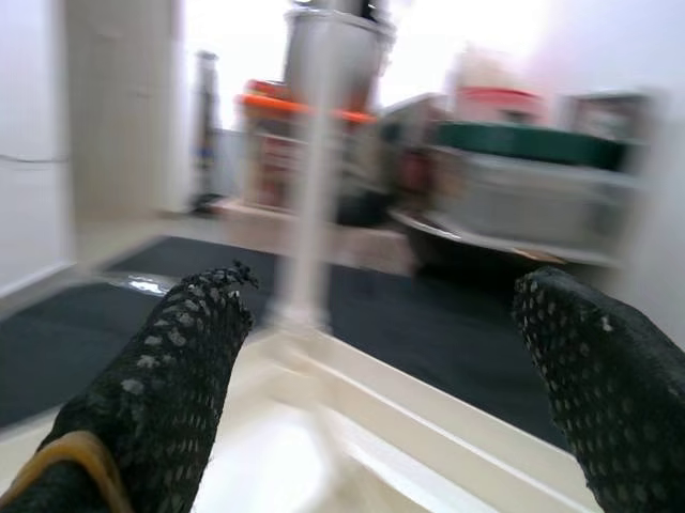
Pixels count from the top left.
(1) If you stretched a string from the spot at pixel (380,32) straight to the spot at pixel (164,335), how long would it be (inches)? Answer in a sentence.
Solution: The Euclidean distance from the spot at pixel (380,32) to the spot at pixel (164,335) measures 46.2 inches.
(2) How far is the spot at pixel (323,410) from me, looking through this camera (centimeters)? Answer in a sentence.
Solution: From the viewpoint of this photo, the spot at pixel (323,410) is 36.2 centimeters away.
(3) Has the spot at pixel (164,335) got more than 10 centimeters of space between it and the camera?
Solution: No.
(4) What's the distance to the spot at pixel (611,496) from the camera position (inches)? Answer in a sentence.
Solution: Seen from the camera, the spot at pixel (611,496) lies at a depth of 2.6 inches.
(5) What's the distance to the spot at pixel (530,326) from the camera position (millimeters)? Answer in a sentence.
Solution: The z-distance from the camera to the spot at pixel (530,326) is 90 millimeters.
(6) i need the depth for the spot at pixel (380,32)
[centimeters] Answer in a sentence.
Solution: Seen from the camera, the spot at pixel (380,32) lies at a depth of 109.6 centimeters.
